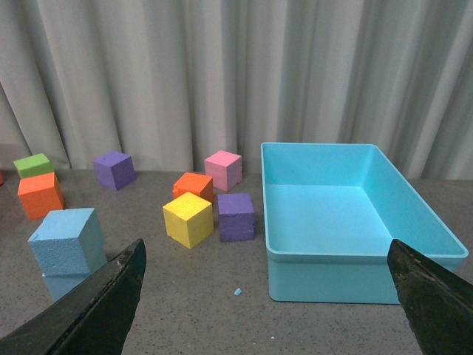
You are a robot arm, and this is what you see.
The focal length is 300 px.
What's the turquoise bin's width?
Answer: 28.0 centimeters
